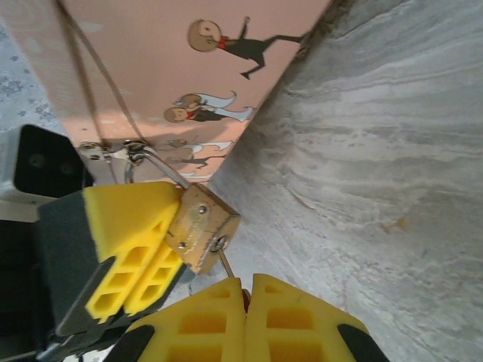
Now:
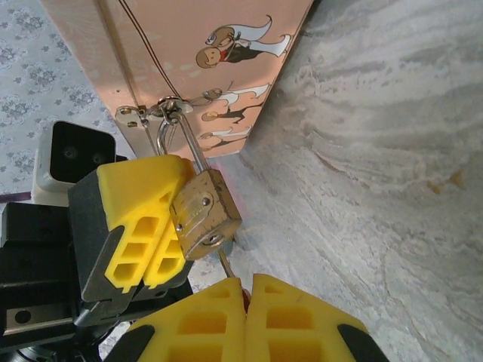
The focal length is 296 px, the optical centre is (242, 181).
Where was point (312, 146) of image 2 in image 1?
[287, 185]
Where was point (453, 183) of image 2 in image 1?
[398, 226]
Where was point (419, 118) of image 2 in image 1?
[375, 175]
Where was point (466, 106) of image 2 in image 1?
[407, 172]
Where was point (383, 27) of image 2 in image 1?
[351, 103]
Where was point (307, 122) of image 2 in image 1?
[284, 164]
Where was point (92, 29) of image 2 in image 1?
moved
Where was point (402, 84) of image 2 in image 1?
[364, 147]
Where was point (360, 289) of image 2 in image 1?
hidden
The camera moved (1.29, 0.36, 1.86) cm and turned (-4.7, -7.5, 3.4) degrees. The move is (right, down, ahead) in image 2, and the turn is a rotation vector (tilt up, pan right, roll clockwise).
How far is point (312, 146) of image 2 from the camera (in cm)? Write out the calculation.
Same point in image 1: (287, 185)
Lens distortion: small
Corrected for the turn = (287, 185) rotated by (4.7, 7.5, -3.4) degrees = (327, 156)
Parallax in x = 327 - 312 = 15 px
Pixels from centre = 327 - 242 = 85 px
Depth = (focal length · move right - pixels from centre · move ahead) / parallax = (296 · 1.29 - 85 · 1.86) / 15 = (381.84 - 158.1) / 15 = 223.74 / 15 = 14.9 cm
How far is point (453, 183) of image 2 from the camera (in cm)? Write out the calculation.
Same point in image 1: (398, 226)
Lens distortion: small
Corrected for the turn = (398, 226) rotated by (4.7, 7.5, -3.4) degrees = (452, 193)
Parallax in y = 193 - 183 = 10 px
Pixels from centre = 193 - 181 = 12 px
Depth = (focal length · move down - pixels from centre · move ahead) / parallax = (296 · 0.36 - 12 · 1.86) / 10 = (106.56 - 22.32) / 10 = 84.24 / 10 = 8.4 cm
